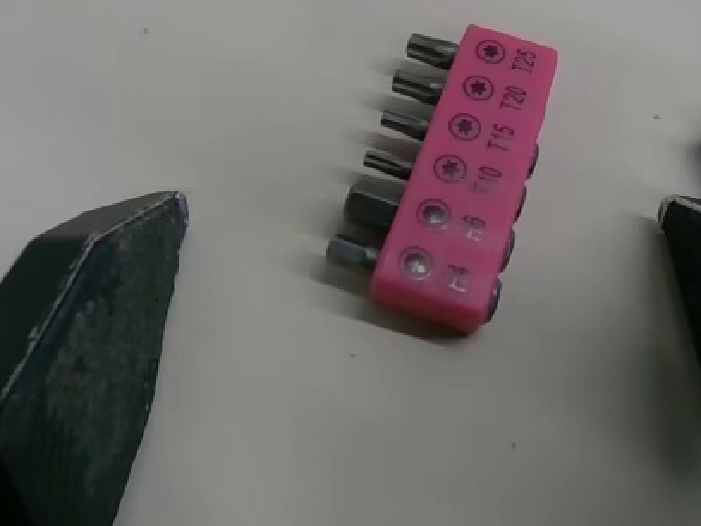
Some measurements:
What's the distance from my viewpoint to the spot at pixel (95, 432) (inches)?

Approx. 3.0 inches

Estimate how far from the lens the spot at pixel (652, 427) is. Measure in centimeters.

Approx. 8.6 centimeters

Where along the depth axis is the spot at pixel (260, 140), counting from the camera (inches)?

Approx. 4.1 inches

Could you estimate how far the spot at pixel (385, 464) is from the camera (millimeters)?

Approx. 87 millimeters

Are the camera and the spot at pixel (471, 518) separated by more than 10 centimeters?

No

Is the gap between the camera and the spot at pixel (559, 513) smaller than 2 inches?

No

